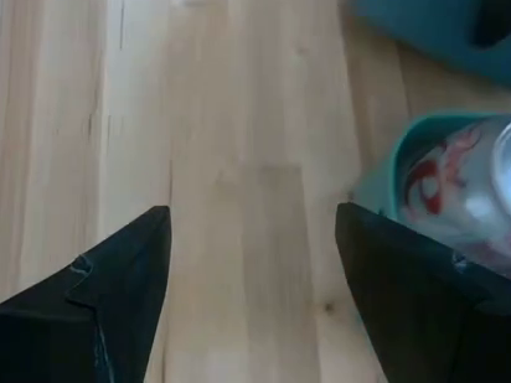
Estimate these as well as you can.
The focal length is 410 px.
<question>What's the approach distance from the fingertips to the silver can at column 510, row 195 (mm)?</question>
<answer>The along-axis distance from the fingertips to the silver can at column 510, row 195 works out to 42 mm.</answer>
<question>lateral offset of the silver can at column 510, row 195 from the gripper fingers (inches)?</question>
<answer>The left/right gap between the gripper fingers and the silver can at column 510, row 195 measures 3.8 in to the right.</answer>
